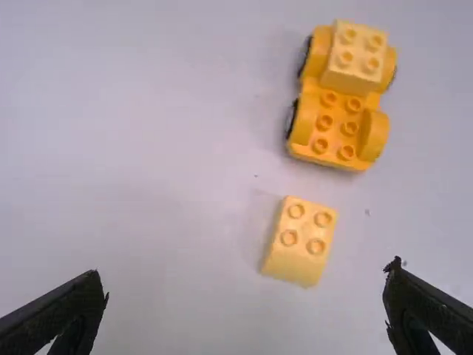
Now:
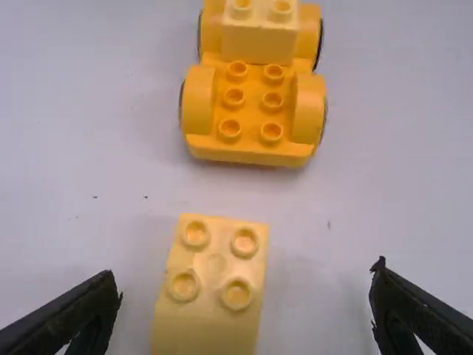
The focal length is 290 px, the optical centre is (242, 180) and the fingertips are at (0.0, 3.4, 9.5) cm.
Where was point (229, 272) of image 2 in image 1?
[313, 233]
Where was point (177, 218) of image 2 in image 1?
[284, 198]
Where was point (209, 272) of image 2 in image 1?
[302, 232]
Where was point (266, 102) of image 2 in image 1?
[346, 128]
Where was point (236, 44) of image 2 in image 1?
[334, 82]
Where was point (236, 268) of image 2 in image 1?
[317, 232]
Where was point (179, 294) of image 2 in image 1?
[286, 241]
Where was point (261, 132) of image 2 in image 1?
[341, 150]
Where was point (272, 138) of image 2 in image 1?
[347, 157]
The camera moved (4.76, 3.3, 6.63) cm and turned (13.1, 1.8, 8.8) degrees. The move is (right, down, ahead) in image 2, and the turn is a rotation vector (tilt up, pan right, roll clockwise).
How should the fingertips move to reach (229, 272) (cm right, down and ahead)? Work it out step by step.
Same point in image 1: (313, 233)
Lens distortion: small
With the camera's turn undone = (313, 233) rotated by (-13.1, -1.8, -8.8) degrees = (321, 293)
Shift in x = 321 − 229 = 92 px
Pixels from centre = 321 − 242 = 79 px
Depth = (focal length × move right − pixels from centre × move ahead) / shift = (290 × 4.76 − 79 × 6.63) / 92 = (1380.4 − 523.77) / 92 = 856.63 / 92 = 9.3 cm
Right of the camera = (x − centre x) × depth / focal length = (229 − 242) × 9.3 / 290 = -0.4 cm
Down from the camera = (y − centre y) × depth / focal length = (272 − 180) × 9.3 / 290 = 3.0 cm
Offset = (right, down, depth) − fingertips = (-0.4, 3.0, 9.3) − (0.0, 3.4, 9.5) = (-0.4, -0.4, -0.2) cm
Between the fingers? yes
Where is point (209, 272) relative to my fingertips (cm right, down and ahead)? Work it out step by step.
Same point in image 1: (302, 232)
Lens distortion: small
With the camera's turn undone = (302, 232) rotated by (-13.1, -1.8, -8.8) degrees = (309, 294)
Shift in x = 309 − 209 = 100 px
Pixels from centre = 309 − 242 = 67 px
Depth = (focal length × move right − pixels from centre × move ahead) / shift = (290 × 4.76 − 67 × 6.63) / 100 = (1380.4 − 444.21) / 100 = 936.19 / 100 = 9.4 cm
Right of the camera = (x − centre x) × depth / focal length = (209 − 242) × 9.4 / 290 = -1.1 cm
Down from the camera = (y − centre y) × depth / focal length = (272 − 180) × 9.4 / 290 = 3.0 cm
Offset = (right, down, depth) − fingertips = (-1.1, 3.0, 9.4) − (0.0, 3.4, 9.5) = (-1.1, -0.4, -0.1) cm
Between the fingers? yes
